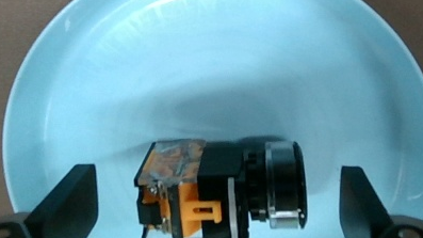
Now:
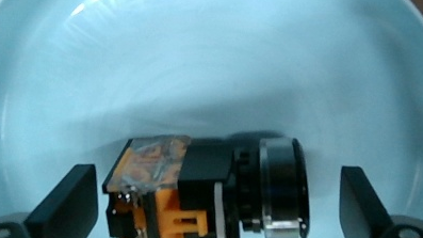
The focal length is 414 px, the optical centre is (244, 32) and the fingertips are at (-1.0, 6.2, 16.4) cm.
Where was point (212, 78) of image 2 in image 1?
[224, 90]
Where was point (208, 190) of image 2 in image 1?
[222, 184]
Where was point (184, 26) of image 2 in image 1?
[201, 45]
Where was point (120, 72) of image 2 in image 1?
[146, 84]
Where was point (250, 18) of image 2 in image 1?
[257, 39]
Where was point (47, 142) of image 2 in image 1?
[82, 144]
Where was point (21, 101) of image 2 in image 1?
[62, 111]
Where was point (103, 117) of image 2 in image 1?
[131, 123]
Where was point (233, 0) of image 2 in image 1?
[243, 24]
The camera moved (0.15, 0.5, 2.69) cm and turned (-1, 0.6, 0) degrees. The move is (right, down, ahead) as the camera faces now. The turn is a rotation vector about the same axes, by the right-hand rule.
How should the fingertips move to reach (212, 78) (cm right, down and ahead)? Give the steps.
Same point in image 1: (224, 90)
Lens distortion: small
Without the rotation = (224, 90) rotated by (1, -0.6, 0) degrees = (220, 83)
Shift in x = 220 - 212 = 8 px, too small to triangulate
Depth: about 15.2 cm
Right of the camera = (x - centre x) * depth / focal length = (212 - 244) * 15.2 / 414 = -1.2 cm
Down from the camera = (y - centre y) * depth / focal length = (78 - 32) * 15.2 / 414 = 1.7 cm
From the fingertips = (right, down, depth) - fingertips = (-1.2, 1.7, 15.2) - (-1.0, 6.2, 16.4) = (-0.2, -4.5, -1.2) cm
If I closed now, would that point be between the fingertips? no
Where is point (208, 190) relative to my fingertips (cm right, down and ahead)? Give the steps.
Same point in image 1: (222, 184)
Lens distortion: small
Without the rotation = (222, 184) rotated by (1, -0.6, 0) degrees = (218, 176)
Shift in y = 176 - 190 = -14 px
Pixels from centre = 176 - 32 = 144 px
Depth = (focal length * move down - pixels from centre * move ahead) / shift = (414 * 0.5 - 144 * 2.69) / (-14) = (207 - 387.36) / (-14) = -180.36 / (-14) = 12.9 cm
Right of the camera = (x - centre x) * depth / focal length = (208 - 244) * 12.9 / 414 = -1.1 cm
Down from the camera = (y - centre y) * depth / focal length = (190 - 32) * 12.9 / 414 = 4.9 cm
From the fingertips = (right, down, depth) - fingertips = (-1.1, 4.9, 12.9) - (-1.0, 6.2, 16.4) = (-0.1, -1.3, -3.5) cm
If I closed now, would that point be between the fingertips? maybe
